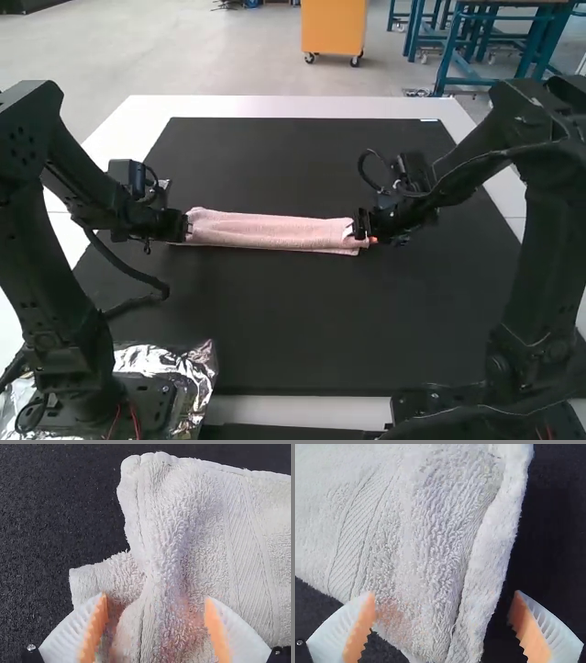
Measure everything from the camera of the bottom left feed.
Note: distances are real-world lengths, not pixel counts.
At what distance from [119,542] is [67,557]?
0.031 meters

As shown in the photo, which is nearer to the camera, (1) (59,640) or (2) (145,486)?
(1) (59,640)

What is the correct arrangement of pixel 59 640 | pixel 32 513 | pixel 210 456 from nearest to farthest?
1. pixel 59 640
2. pixel 32 513
3. pixel 210 456

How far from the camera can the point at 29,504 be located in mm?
139

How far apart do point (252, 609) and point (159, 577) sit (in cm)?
5.4

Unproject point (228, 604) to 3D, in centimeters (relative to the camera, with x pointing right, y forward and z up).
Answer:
(3.8, 12.5, -2.4)

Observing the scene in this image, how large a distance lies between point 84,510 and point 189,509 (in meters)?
0.062

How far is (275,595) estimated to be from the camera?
0.415ft

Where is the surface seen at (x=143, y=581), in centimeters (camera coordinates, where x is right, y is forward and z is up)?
(-0.6, 12.4, -1.2)

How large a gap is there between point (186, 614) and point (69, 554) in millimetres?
71

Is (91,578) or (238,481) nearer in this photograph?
(91,578)

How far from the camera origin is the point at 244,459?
16.9 cm

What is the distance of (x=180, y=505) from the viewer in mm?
131

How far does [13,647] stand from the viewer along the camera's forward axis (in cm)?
11.3

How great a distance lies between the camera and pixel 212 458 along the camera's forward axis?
0.165 m

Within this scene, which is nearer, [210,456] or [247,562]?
[247,562]

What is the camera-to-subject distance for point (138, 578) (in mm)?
125

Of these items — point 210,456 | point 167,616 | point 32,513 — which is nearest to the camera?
point 167,616

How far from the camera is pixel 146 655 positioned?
4.26 inches

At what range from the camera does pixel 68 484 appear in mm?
146

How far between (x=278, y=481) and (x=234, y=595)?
89 mm

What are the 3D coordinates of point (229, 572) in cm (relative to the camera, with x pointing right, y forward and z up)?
(3.9, 13.1, -0.8)
